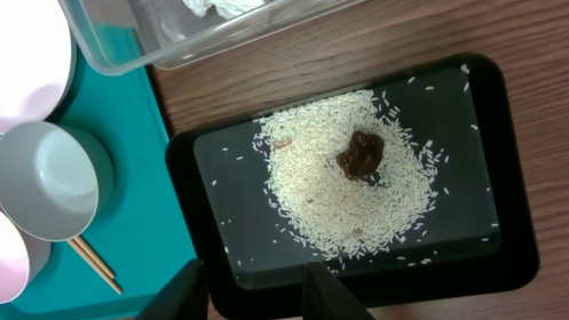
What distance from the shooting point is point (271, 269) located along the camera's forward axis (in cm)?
37.3

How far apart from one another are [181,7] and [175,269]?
26.3cm

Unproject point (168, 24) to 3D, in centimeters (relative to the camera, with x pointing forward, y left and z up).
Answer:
(32.6, 10.5, 12.4)

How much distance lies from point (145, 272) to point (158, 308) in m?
0.366

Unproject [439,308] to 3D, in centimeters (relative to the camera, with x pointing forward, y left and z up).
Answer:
(35.6, -14.0, -13.5)

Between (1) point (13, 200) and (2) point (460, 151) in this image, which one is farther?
(1) point (13, 200)

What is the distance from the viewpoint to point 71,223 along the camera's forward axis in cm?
36.4

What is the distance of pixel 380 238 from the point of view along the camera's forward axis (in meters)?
0.347

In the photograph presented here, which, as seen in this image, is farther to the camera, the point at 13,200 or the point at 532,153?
the point at 13,200

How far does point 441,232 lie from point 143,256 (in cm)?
29.6

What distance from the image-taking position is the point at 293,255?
1.198 feet

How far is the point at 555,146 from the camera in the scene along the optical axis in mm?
312

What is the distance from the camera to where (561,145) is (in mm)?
311

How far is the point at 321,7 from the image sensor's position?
308 mm

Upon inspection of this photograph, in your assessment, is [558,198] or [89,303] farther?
[89,303]

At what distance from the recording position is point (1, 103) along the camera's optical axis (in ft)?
1.203

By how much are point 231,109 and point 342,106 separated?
0.331ft

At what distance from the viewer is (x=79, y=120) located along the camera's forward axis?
1.201 ft

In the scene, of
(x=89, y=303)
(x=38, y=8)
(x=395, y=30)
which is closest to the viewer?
(x=395, y=30)

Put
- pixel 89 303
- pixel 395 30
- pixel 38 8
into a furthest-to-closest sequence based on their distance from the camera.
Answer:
pixel 89 303 → pixel 38 8 → pixel 395 30

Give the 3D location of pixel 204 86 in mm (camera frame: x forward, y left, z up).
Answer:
(341, 75, 69)

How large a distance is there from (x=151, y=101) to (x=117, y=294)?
22.8 centimetres

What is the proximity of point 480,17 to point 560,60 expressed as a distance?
0.220 feet
